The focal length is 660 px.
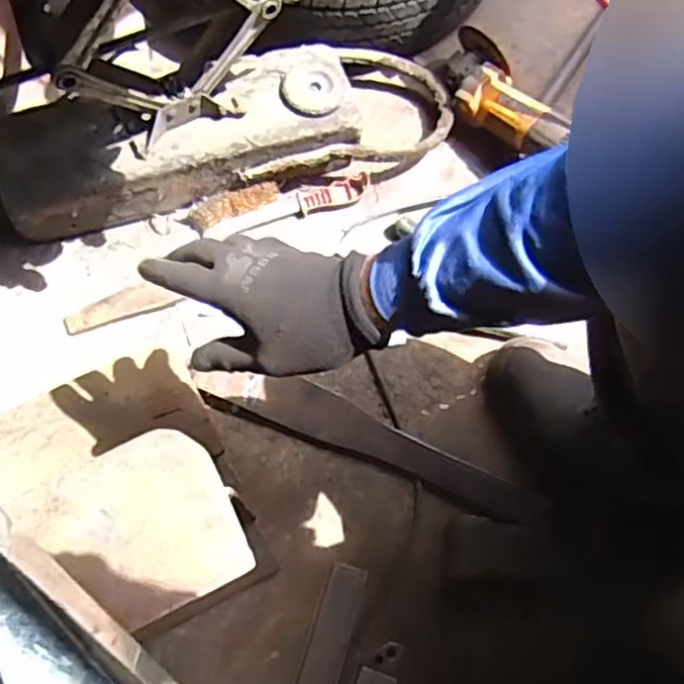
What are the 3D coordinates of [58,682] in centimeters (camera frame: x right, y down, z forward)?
(-22.1, 26.6, 50.9)

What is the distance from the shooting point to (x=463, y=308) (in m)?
0.398

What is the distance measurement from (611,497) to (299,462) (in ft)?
1.054

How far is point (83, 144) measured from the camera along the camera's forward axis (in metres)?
0.756

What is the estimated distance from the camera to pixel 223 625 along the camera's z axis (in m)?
0.675

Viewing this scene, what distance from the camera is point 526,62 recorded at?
3.242ft

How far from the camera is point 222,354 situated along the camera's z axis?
1.588ft

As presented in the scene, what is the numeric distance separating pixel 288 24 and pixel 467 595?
70.9 cm

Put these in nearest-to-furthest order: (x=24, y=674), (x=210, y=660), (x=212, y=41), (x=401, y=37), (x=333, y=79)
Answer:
1. (x=24, y=674)
2. (x=210, y=660)
3. (x=212, y=41)
4. (x=333, y=79)
5. (x=401, y=37)

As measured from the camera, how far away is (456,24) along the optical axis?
38.29 inches

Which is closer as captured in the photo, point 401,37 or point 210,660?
point 210,660

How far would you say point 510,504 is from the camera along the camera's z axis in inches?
28.50

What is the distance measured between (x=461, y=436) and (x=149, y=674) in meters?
0.445

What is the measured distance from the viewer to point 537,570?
0.683 meters

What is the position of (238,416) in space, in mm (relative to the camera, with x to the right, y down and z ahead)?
(-119, 85, 754)

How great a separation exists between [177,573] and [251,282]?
209mm

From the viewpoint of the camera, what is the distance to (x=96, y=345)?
776 mm

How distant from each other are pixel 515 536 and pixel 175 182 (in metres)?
0.556

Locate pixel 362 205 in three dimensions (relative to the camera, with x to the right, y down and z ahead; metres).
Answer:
(0.027, -0.178, 0.866)

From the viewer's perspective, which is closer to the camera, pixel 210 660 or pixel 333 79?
pixel 210 660

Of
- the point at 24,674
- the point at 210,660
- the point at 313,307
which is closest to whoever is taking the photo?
the point at 313,307

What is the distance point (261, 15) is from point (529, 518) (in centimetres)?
60.5

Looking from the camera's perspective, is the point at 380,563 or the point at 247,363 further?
the point at 380,563
